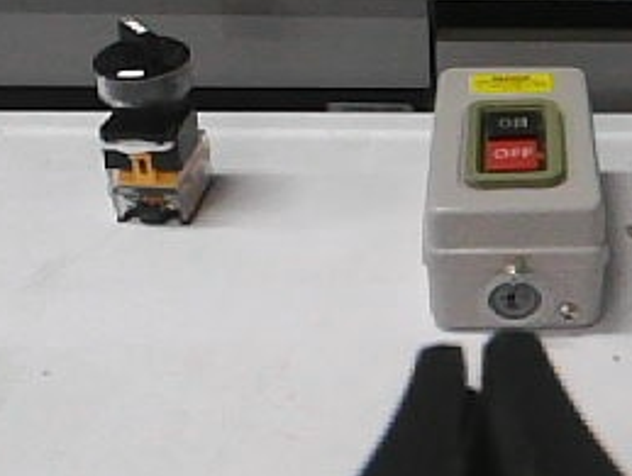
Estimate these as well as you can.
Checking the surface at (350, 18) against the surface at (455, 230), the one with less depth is the surface at (455, 230).
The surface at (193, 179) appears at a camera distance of 47 cm.
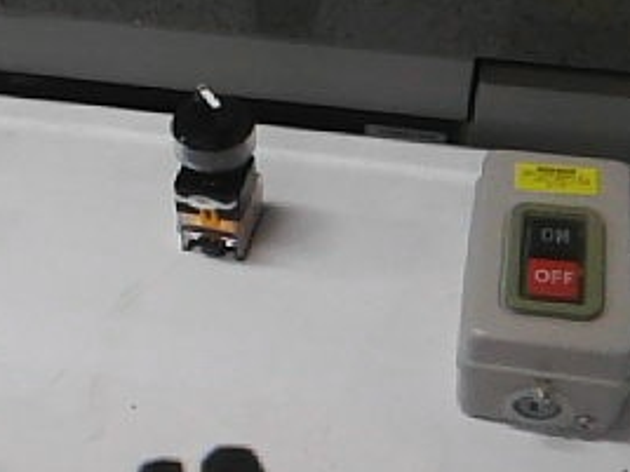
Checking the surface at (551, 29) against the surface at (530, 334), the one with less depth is the surface at (530, 334).
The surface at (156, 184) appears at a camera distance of 53 cm.
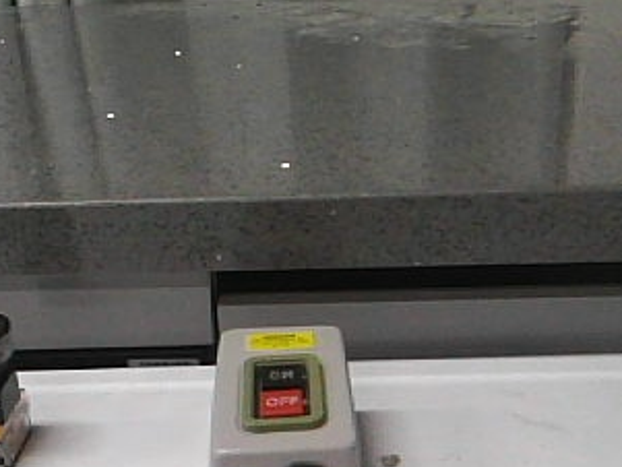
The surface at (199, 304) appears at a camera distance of 53 cm.
